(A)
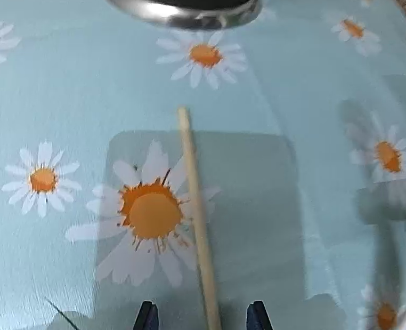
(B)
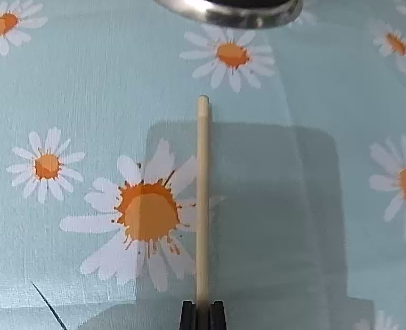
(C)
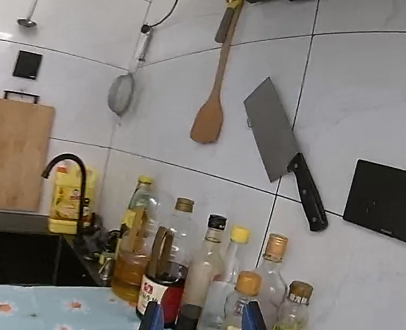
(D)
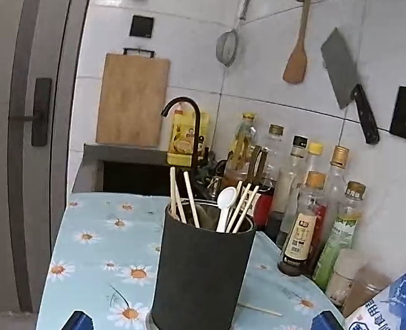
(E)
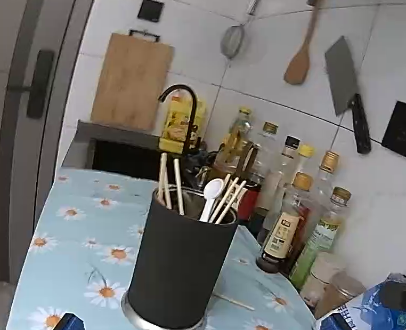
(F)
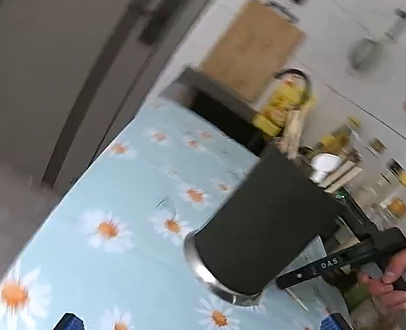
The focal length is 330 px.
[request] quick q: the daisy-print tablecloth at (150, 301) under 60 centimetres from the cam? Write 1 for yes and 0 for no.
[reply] 1
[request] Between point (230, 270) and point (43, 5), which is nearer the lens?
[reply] Point (230, 270) is closest.
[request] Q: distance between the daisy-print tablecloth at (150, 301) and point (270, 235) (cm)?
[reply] The distance is about 13.3 centimetres.
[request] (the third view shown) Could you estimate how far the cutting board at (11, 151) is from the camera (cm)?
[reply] Somewhere near 96.9 centimetres.
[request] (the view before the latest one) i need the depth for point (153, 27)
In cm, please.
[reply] The depth is 124.7 centimetres.
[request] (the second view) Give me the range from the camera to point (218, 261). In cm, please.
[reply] Close to 13.6 centimetres.
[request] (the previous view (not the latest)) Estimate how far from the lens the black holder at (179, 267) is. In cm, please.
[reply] 35.3 centimetres.
